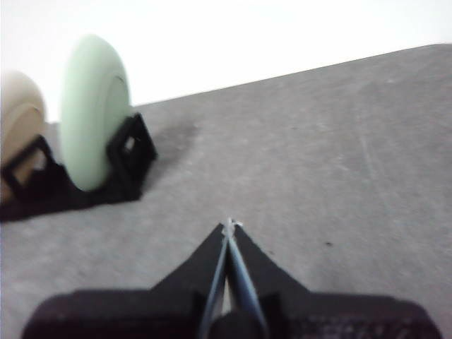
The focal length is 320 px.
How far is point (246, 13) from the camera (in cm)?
66.9
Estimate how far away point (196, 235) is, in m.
0.336
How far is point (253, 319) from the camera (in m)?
0.068
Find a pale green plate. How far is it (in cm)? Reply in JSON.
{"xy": [94, 105], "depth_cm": 35.4}
